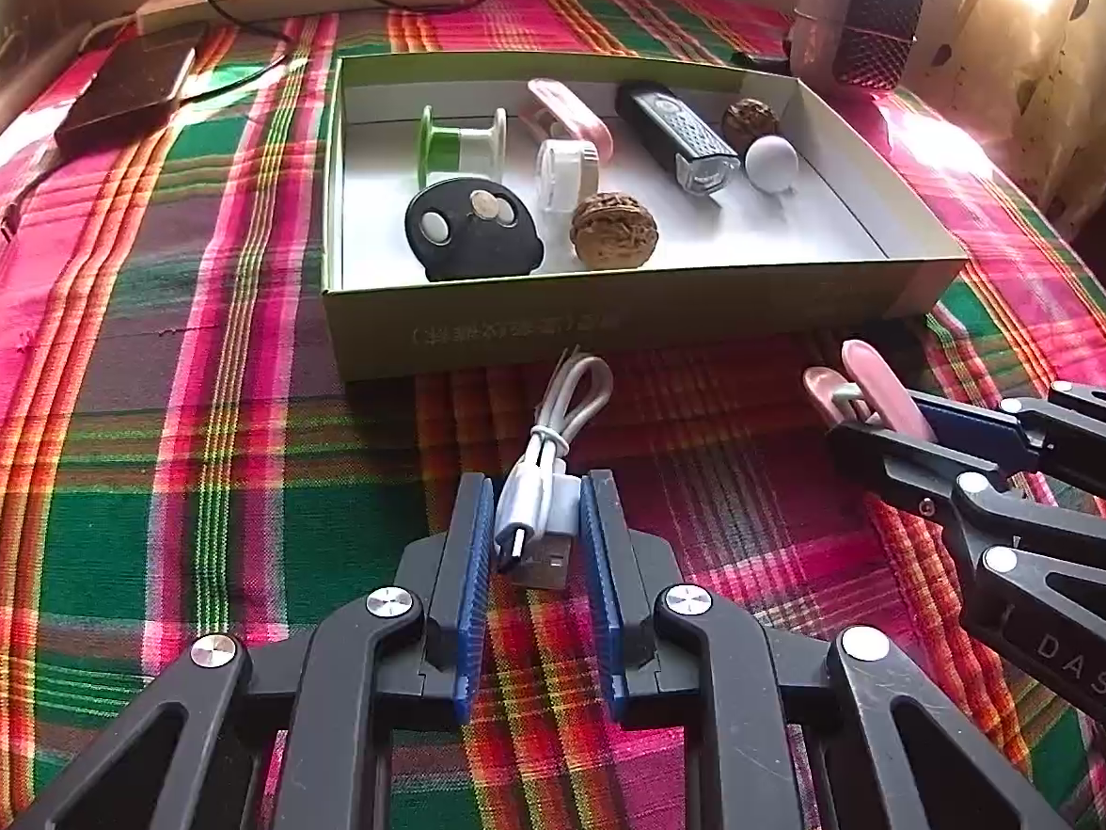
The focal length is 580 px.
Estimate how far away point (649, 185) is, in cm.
24.0
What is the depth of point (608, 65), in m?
0.251
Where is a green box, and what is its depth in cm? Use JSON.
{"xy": [839, 277], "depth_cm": 17.4}
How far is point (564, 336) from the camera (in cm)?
16.4
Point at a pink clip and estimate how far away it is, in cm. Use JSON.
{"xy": [557, 116], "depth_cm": 22.5}
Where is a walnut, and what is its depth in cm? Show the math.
Location: (614, 230)
Opposite edges: (570, 230), (657, 230)
Size in pixels = 657 − 570 = 87 px
True size ≈ 3.0 cm
Distance from the camera = focal length × true size / size in pixels = 580 × 3.0 / 87 = 20.0 cm
